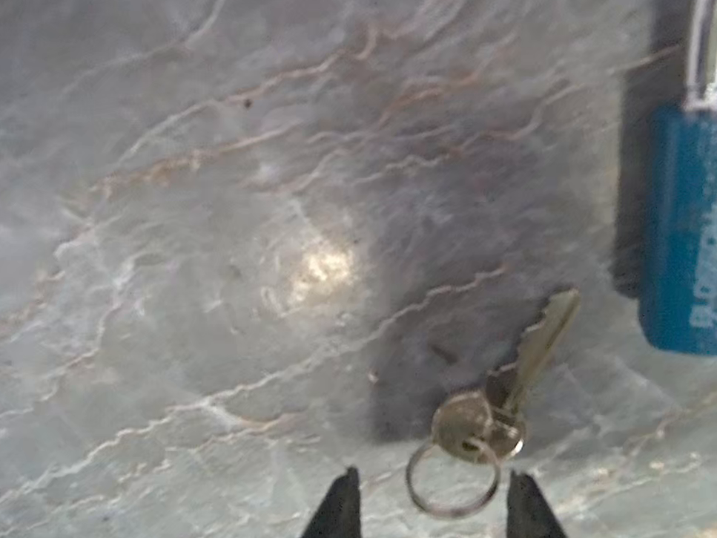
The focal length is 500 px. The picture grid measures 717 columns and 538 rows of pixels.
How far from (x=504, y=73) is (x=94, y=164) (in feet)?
0.237

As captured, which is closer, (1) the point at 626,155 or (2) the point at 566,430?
(1) the point at 626,155

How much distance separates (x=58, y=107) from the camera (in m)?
0.091

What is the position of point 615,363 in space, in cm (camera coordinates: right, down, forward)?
(4.9, 1.7, 9.0)

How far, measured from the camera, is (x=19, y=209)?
0.103 m

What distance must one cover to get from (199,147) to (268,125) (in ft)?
0.044

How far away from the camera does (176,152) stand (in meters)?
0.090

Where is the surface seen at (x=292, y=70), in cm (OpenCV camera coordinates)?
(-1.0, -2.9, 7.8)

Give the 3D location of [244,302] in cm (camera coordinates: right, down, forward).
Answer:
(-2.1, 0.5, 10.2)

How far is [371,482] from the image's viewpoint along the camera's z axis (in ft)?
0.388

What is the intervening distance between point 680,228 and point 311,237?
60mm

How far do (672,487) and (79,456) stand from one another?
13.4cm

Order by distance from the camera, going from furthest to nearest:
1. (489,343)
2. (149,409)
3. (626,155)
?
(149,409) > (489,343) > (626,155)

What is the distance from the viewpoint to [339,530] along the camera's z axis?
0.272ft

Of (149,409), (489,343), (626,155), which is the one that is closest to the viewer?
(626,155)

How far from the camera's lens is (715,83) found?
5.7 cm

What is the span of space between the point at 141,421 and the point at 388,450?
2.19 inches

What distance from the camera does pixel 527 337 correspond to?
92mm

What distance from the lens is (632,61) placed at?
6.6cm

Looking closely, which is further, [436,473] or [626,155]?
[436,473]

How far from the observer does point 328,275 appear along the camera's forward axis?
95mm

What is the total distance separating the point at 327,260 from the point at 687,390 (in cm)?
7.2
